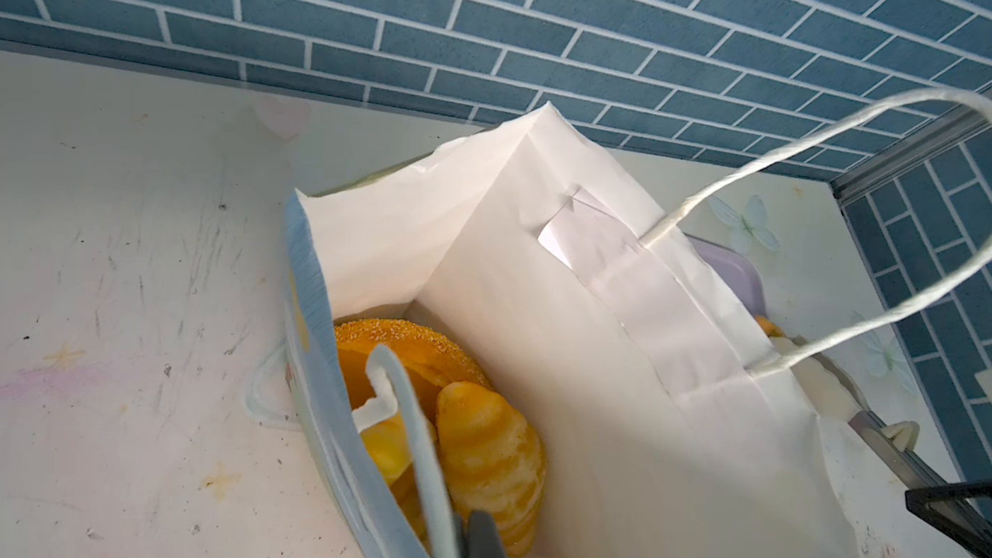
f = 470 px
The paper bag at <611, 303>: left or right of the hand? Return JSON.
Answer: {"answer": "right"}
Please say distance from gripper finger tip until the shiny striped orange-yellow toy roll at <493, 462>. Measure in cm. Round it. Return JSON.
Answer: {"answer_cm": 18}
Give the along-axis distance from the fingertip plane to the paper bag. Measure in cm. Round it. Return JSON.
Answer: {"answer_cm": 11}
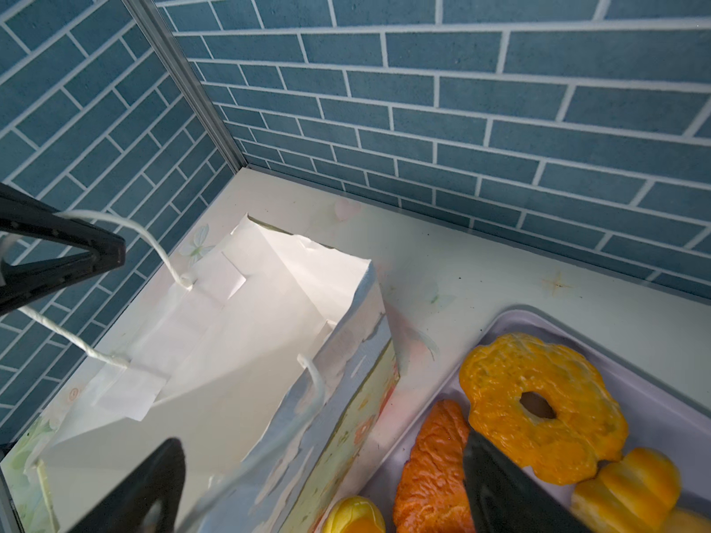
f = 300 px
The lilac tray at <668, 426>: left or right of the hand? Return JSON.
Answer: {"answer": "right"}
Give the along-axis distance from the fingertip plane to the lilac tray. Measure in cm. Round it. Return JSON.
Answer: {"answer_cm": 14}
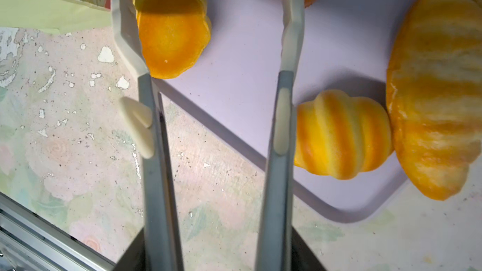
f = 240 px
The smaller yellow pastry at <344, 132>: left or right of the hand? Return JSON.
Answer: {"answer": "right"}
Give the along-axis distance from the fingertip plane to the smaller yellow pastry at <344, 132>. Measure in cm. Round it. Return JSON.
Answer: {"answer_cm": 8}
